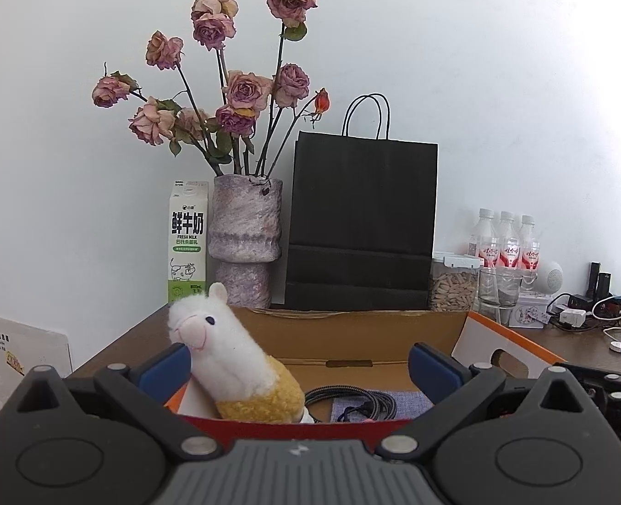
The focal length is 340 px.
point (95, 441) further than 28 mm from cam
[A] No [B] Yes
[B]
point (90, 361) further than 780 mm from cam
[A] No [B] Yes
[A]
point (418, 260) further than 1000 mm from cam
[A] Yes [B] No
[B]
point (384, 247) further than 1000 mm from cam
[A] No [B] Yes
[A]
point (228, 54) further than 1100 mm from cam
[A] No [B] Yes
[A]
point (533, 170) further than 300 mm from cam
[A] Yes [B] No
[A]
